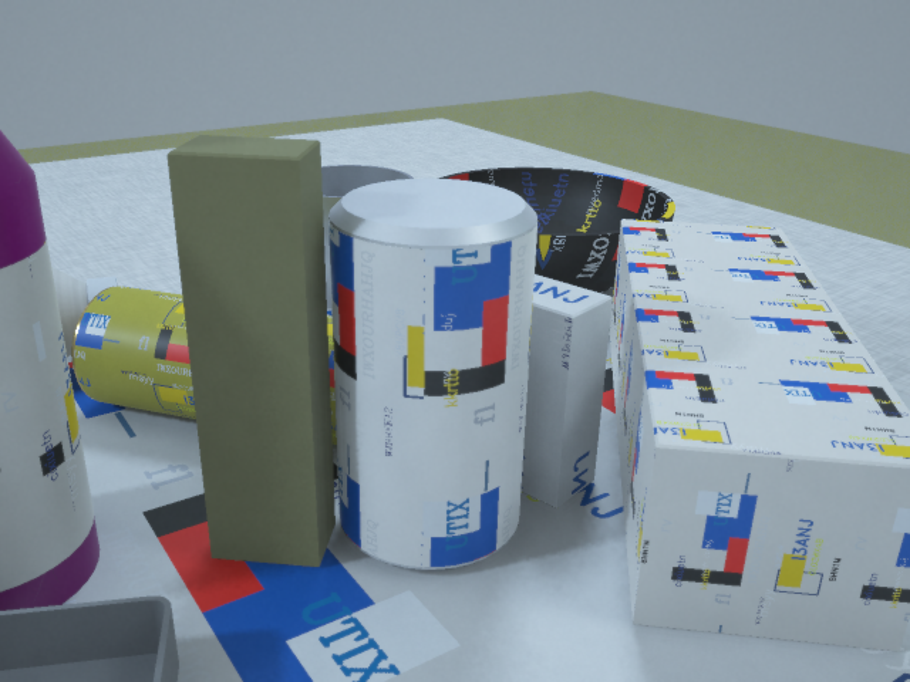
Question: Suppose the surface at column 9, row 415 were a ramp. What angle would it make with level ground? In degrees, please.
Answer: 90°

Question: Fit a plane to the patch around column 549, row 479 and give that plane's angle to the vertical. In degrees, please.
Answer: 0°

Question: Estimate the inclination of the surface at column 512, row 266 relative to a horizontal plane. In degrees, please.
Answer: 90°

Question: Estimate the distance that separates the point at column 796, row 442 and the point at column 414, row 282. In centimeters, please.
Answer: 12.0 centimetres

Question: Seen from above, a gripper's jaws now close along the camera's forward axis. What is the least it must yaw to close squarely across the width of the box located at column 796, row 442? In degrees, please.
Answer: 83°

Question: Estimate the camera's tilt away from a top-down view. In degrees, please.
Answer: 66°

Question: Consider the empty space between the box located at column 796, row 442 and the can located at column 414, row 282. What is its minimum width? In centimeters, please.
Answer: 3.9 centimetres

